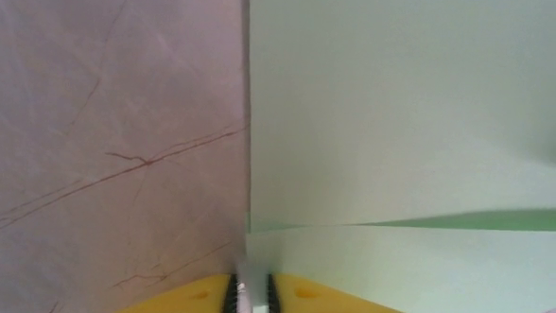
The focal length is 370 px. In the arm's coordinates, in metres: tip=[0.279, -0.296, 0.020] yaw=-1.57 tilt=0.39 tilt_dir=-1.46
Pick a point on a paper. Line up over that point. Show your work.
Paper: pixel (403, 37)
Spot straight below the gripper: (248, 287)
Gap right in the picture: about 0.035 m
Gap up in the picture: about 0.060 m
Picture right, in the arm's axes = (cos(yaw), sin(yaw)) = (cos(-1.57), sin(-1.57)) = (0.001, -1.000)
Picture up, in the arm's axes = (-sin(yaw), cos(yaw)) = (1.000, 0.001)
Move = gap right * picture right + gap up * picture up = 0.035 * (0.001, -1.000) + 0.060 * (1.000, 0.001) = (0.060, -0.035) m
Target = tip + move = (0.279, -0.296) + (0.060, -0.035) = (0.339, -0.331) m
Distance to move = sqrt(0.060^2 + (-0.035)^2) = 0.069 m
Lined up already (within 0.02 m)? 0.069 >= 0.02, so no
